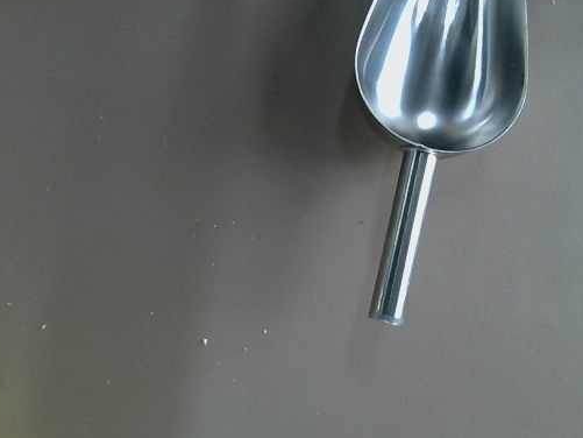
how far away is the metal scoop at [445, 58] from the spot at [115, 170]
[A] 21 centimetres
[B] 12 centimetres
[C] 35 centimetres
A
Guess how far the spot at [98, 163] is from the lens.
[A] 33 centimetres
[B] 19 centimetres
A
Give the depth of the metal scoop at [445, 58] relative to the camera.
[A] 16 centimetres
[B] 31 centimetres
[C] 8 centimetres
B
